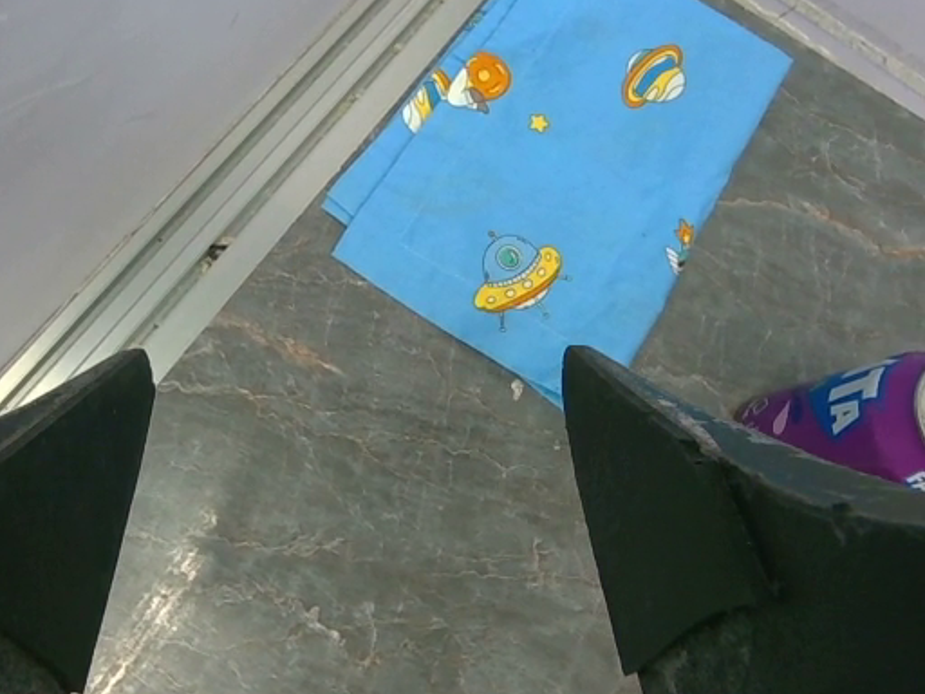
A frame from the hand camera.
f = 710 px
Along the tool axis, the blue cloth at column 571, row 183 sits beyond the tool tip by 0.214 meters.
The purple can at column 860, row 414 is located 0.252 meters from the end effector's fingertips.
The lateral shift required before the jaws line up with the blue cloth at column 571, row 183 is 0.122 meters right.
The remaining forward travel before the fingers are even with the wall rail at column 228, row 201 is 0.196 meters.
